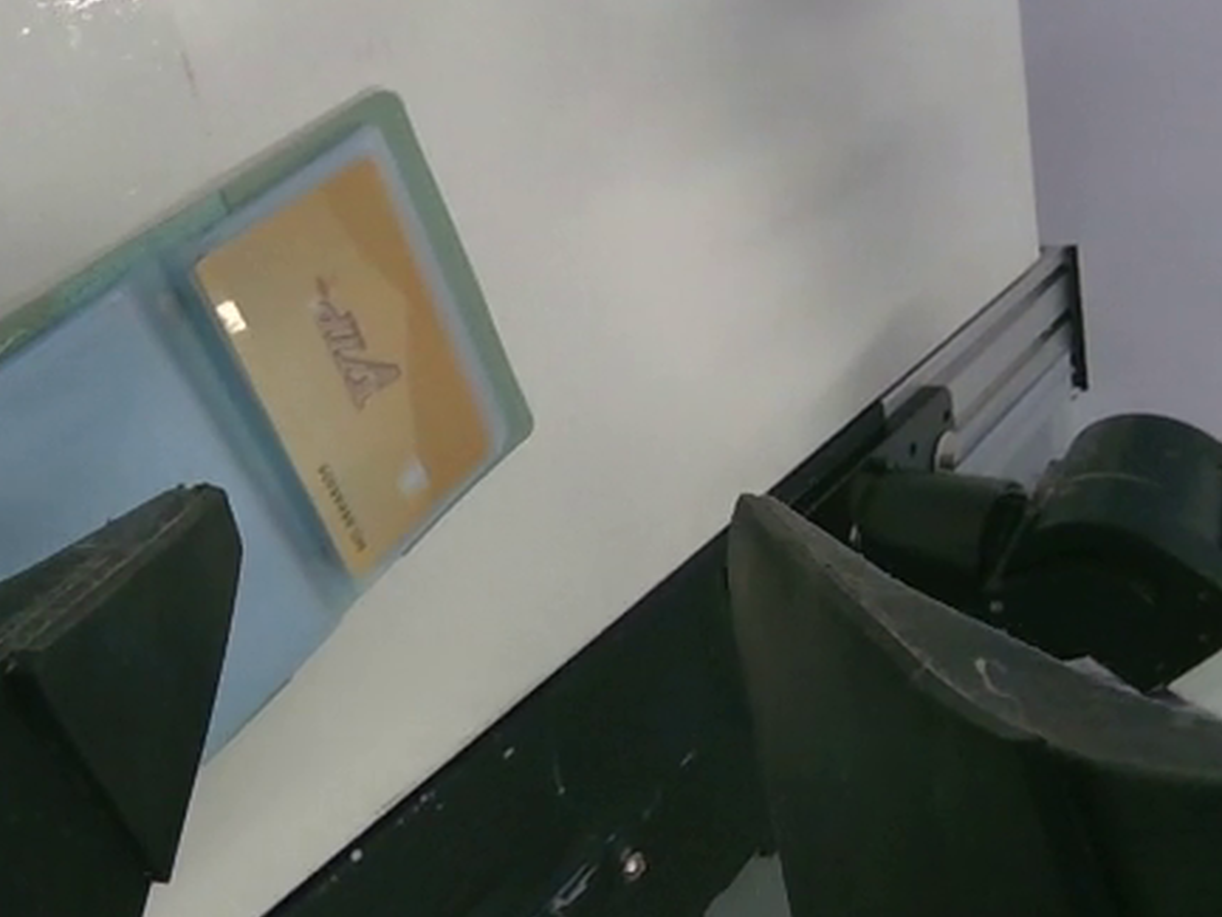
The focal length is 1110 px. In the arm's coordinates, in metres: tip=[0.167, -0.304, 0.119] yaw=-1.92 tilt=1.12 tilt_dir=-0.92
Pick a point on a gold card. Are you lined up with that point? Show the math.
Gold card: pixel (320, 297)
Spot straight below the gripper: (111, 455)
Offset right in the image ≈ 0.049 m
Offset up in the image ≈ 0.034 m
Image right, in the arm's axes = (cos(yaw), sin(yaw)) = (cos(-1.92), sin(-1.92)) = (-0.342, -0.940)
Image up, in the arm's axes = (-sin(yaw), cos(yaw)) = (0.940, -0.342)
Move = offset right × image right + offset up × image up = 0.049 × (-0.342, -0.940) + 0.034 × (0.940, -0.342) = (0.015, -0.058) m
Target = tip + move = (0.167, -0.304) + (0.015, -0.058) = (0.182, -0.362) m
Distance to move = √(0.015² + (-0.058)²) = 0.060 m
Lined up (within 0.02 m)? 0.060 ≥ 0.02, so no
